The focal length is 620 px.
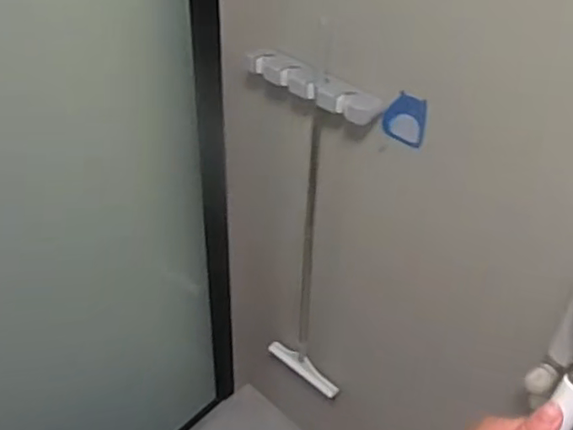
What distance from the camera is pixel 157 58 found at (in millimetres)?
1248

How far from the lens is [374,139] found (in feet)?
3.678

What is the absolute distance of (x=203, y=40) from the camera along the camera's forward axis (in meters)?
1.173

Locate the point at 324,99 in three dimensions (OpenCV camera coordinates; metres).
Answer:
(0.069, -0.209, 1.118)

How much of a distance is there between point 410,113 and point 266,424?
1.175m

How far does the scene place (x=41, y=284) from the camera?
1272 mm

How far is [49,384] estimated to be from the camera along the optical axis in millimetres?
1405

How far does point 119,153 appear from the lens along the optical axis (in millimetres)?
1282

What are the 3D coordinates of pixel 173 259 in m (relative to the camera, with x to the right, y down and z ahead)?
(-0.273, 0.106, 1.497)

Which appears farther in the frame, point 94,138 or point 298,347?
point 298,347

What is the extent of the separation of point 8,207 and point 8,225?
0.126 ft

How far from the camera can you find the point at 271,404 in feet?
6.015

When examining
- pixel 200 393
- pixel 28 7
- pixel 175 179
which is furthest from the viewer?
pixel 200 393

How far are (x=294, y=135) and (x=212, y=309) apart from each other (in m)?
0.552

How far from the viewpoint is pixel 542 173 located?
4.432 ft

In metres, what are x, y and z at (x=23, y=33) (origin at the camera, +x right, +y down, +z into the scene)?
(-0.424, -0.293, 1.006)

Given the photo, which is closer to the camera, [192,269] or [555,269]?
[555,269]

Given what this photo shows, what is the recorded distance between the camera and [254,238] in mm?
1500

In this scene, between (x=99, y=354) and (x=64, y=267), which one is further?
(x=99, y=354)

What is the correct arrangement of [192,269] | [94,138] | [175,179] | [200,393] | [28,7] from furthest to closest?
1. [200,393]
2. [192,269]
3. [175,179]
4. [94,138]
5. [28,7]

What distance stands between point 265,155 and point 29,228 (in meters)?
0.506

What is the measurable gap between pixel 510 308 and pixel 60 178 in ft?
3.446

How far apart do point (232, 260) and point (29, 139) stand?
1.993 ft
